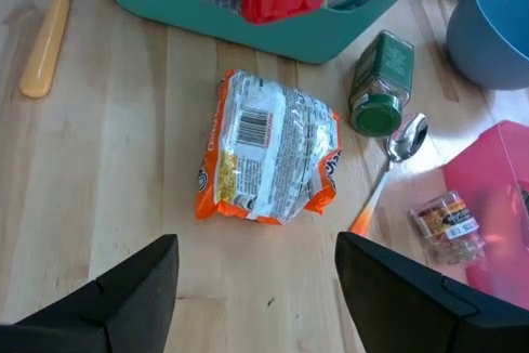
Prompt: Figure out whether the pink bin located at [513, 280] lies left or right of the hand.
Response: Right

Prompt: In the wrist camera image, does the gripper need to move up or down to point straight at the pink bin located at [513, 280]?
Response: Down

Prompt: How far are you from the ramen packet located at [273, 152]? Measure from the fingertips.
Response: 160 mm

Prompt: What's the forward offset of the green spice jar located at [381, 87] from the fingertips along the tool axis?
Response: 240 mm

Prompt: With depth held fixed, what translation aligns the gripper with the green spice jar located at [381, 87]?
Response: 126 mm right and 33 mm up

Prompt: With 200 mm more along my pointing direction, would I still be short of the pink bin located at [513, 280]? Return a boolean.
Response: False

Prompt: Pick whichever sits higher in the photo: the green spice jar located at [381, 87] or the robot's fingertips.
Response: The green spice jar located at [381, 87]

